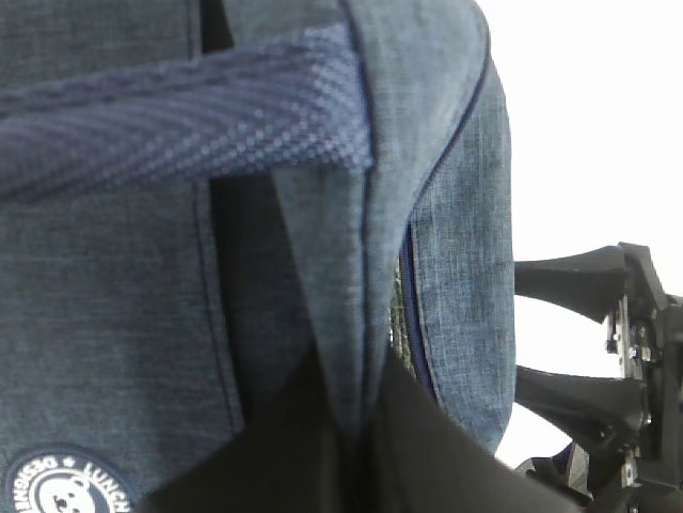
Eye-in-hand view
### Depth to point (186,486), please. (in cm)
6.1

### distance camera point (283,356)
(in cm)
11.8

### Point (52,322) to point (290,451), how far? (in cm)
7.3

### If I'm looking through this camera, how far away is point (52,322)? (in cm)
11.6

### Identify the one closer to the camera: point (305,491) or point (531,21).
point (305,491)

